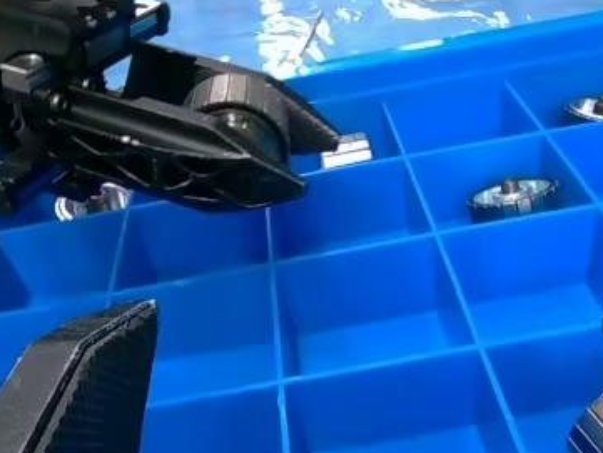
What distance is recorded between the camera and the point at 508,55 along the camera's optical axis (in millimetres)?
284

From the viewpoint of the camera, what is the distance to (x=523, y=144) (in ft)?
0.829

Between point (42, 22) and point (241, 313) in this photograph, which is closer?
point (42, 22)

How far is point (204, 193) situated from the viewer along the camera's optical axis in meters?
0.184

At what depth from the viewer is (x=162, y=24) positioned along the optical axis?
22.7cm

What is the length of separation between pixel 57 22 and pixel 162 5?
58mm

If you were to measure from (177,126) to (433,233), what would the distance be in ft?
0.298

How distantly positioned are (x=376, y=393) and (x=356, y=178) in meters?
0.094

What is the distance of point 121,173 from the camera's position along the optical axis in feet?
0.611

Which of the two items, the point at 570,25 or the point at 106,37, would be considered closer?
the point at 106,37

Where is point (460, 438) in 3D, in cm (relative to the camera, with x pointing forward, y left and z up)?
(19.0, -4.7, -6.3)

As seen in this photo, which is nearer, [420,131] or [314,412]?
[314,412]

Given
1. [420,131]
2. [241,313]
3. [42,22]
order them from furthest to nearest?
[420,131]
[241,313]
[42,22]

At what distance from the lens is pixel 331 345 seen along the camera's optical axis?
226 mm

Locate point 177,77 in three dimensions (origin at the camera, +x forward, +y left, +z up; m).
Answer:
(0.228, 0.043, 0.051)

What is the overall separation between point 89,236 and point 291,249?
7.9cm

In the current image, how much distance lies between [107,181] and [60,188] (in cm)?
2.1

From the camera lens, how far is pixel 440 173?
25.5 centimetres

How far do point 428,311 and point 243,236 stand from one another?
77mm

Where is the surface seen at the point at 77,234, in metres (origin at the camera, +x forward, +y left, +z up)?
(0.254, 0.088, -0.003)

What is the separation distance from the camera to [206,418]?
184 millimetres

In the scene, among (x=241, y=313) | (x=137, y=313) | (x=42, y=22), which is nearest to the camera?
(x=137, y=313)

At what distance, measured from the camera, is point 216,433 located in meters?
0.187
